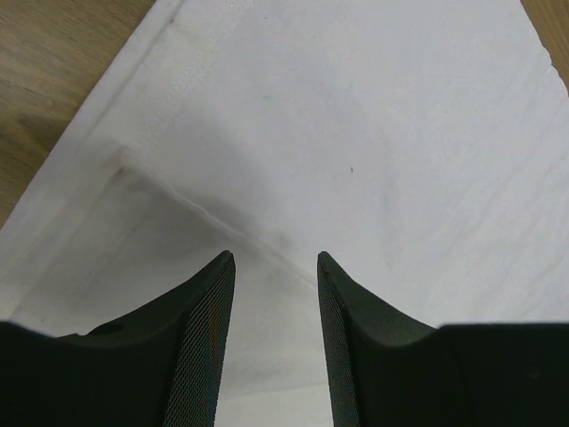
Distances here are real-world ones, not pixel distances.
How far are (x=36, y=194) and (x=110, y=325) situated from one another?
0.265ft

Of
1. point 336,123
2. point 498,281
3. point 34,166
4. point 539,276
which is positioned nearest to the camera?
point 34,166

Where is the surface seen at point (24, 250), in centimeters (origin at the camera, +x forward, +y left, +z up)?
(13.3, 9.4, -1.3)

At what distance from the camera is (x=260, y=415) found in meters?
0.196

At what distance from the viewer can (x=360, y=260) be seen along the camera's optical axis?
0.207m

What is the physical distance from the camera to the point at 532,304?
0.305 metres

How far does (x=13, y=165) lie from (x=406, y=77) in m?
0.182

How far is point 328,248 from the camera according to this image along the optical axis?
19.5 cm

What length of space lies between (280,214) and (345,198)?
0.038 metres

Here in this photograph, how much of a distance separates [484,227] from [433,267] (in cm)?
5.2

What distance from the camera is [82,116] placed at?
133 millimetres

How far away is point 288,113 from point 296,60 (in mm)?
24

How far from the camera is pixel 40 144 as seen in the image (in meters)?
0.129

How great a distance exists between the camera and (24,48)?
122 mm

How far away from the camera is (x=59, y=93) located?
0.129 meters

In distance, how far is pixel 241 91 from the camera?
0.516 feet

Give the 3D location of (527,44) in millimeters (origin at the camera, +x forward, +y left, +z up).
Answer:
(236, -158, 110)

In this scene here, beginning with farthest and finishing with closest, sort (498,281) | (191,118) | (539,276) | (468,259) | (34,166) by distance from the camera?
(539,276) > (498,281) > (468,259) > (191,118) > (34,166)

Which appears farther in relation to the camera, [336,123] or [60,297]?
[336,123]

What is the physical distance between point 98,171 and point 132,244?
1.23 inches

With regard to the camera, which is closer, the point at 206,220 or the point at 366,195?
the point at 206,220

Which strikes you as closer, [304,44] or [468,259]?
[304,44]

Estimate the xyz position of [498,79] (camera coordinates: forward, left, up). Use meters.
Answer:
(0.230, -0.136, 0.085)
